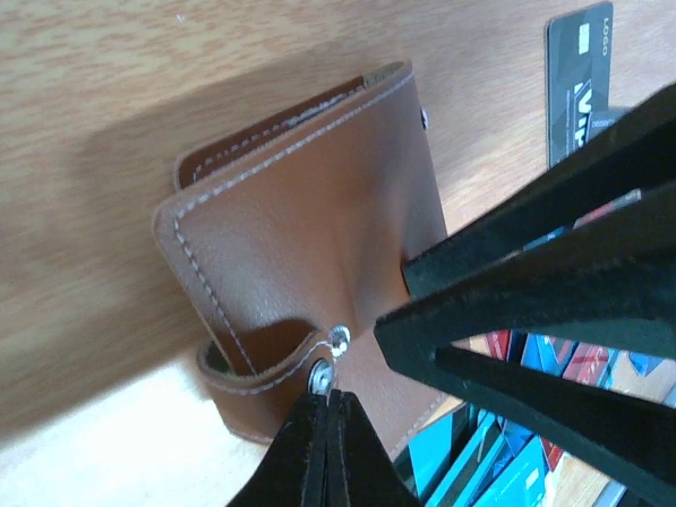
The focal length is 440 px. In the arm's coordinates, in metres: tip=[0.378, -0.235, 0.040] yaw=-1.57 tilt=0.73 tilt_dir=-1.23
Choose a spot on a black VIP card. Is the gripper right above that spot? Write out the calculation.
Black VIP card: pixel (580, 35)
Where the gripper would land: (256, 366)
Error right in the picture ≈ 0.150 m
Error up in the picture ≈ 0.104 m
Picture right, in the arm's axes = (cos(yaw), sin(yaw)) = (cos(-1.57), sin(-1.57)) = (0.001, -1.000)
Picture up, in the arm's axes = (-sin(yaw), cos(yaw)) = (1.000, 0.001)
Move = error right × picture right + error up × picture up = 0.150 × (0.001, -1.000) + 0.104 × (1.000, 0.001) = (0.104, -0.150) m
Goal = tip + move = (0.378, -0.235) + (0.104, -0.150) = (0.482, -0.385) m
Length of the move = √(0.104² + (-0.150)²) = 0.183 m
Lined up (within 0.02 m)? 0.183 ≥ 0.02, so no
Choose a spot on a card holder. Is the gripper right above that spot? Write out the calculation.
Card holder: pixel (293, 222)
Where the gripper would land: (256, 366)
Error right in the picture ≈ 0.001 m
Error up in the picture ≈ 0.040 m
Picture right, in the arm's axes = (cos(yaw), sin(yaw)) = (cos(-1.57), sin(-1.57)) = (0.001, -1.000)
Picture up, in the arm's axes = (-sin(yaw), cos(yaw)) = (1.000, 0.001)
Move = error right × picture right + error up × picture up = 0.001 × (0.001, -1.000) + 0.040 × (1.000, 0.001) = (0.040, -0.001) m
Goal = tip + move = (0.378, -0.235) + (0.040, -0.001) = (0.418, -0.236) m
Length of the move = √(0.040² + (-0.001)²) = 0.040 m
Lined up (within 0.02 m)? 0.040 ≥ 0.02, so no
